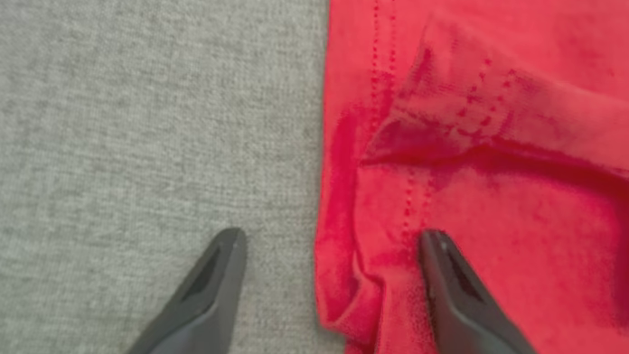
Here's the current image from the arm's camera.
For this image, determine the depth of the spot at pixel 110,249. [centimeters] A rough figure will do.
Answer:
It's 8 centimeters away.
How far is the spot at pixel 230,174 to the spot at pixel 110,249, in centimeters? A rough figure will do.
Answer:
About 3 centimeters apart.
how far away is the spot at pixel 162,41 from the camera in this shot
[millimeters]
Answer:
It's roughly 107 millimeters from the lens.
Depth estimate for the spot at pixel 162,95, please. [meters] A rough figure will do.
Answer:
Roughly 0.10 meters.
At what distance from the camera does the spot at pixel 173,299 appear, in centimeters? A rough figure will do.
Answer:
Maybe 8 centimeters.
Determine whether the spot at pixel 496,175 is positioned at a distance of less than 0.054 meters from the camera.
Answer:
No
